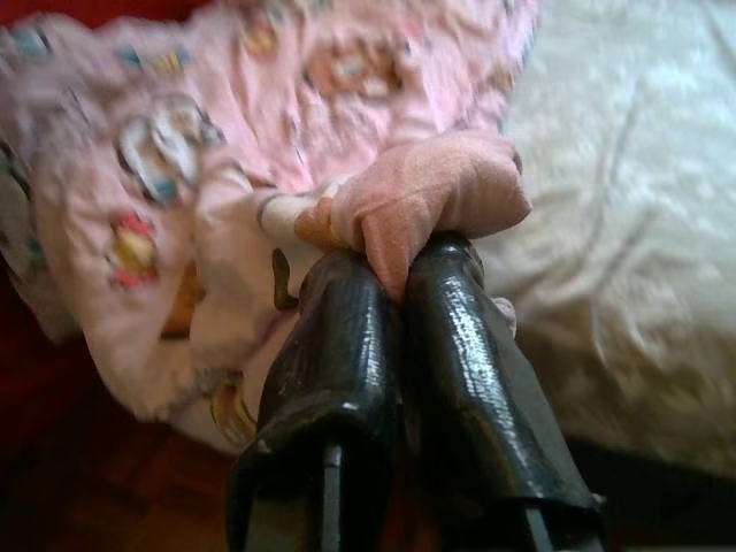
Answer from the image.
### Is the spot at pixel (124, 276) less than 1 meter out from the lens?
Yep.

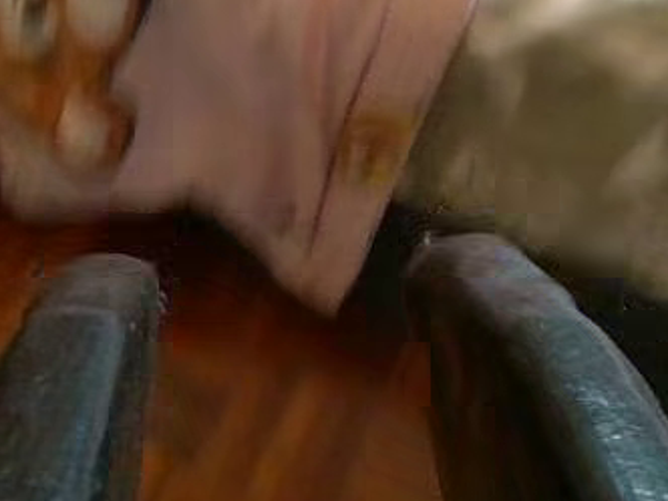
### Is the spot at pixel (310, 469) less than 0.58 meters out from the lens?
Nope.

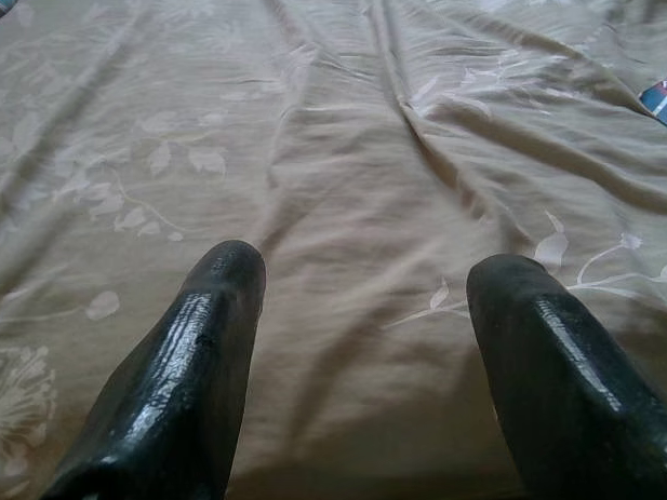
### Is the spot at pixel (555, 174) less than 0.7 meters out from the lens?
Yep.

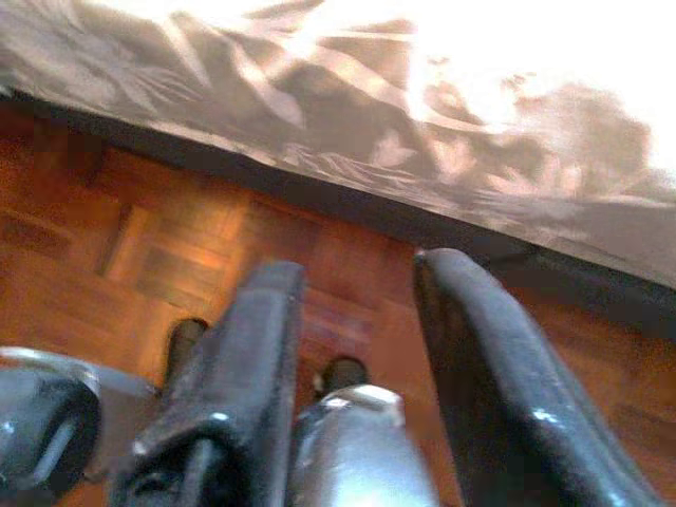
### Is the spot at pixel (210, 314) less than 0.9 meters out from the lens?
Yep.

